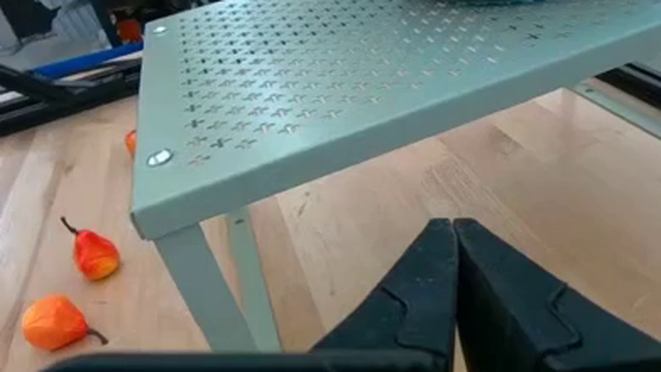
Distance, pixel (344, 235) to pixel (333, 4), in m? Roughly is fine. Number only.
0.16

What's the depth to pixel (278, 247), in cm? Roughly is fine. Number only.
39

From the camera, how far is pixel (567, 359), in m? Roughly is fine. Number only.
0.05

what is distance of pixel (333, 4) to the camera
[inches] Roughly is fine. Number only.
12

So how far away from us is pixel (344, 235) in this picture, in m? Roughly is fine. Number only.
0.38

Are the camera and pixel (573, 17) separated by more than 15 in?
nope

